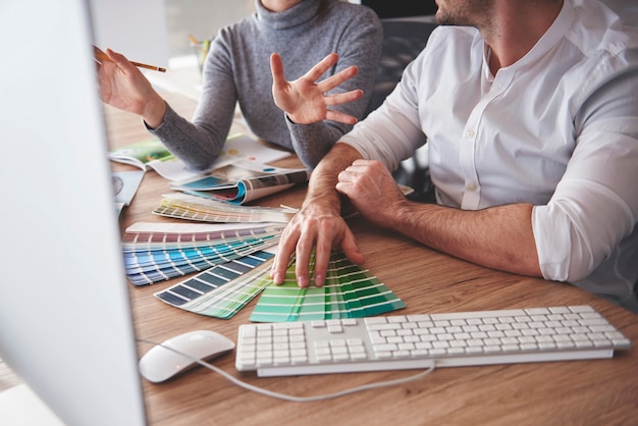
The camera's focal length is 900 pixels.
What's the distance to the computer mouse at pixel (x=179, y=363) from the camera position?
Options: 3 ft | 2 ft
3 ft
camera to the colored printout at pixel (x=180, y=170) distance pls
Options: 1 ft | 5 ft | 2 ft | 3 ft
5 ft
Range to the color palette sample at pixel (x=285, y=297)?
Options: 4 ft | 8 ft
4 ft
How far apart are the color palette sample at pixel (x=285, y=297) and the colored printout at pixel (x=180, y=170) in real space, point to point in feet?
2 ft
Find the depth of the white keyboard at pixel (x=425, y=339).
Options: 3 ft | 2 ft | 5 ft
3 ft
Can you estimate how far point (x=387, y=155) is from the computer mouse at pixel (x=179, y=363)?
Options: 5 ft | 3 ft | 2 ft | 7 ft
2 ft
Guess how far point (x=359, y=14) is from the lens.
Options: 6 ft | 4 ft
6 ft
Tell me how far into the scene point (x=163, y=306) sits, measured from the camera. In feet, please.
4 ft
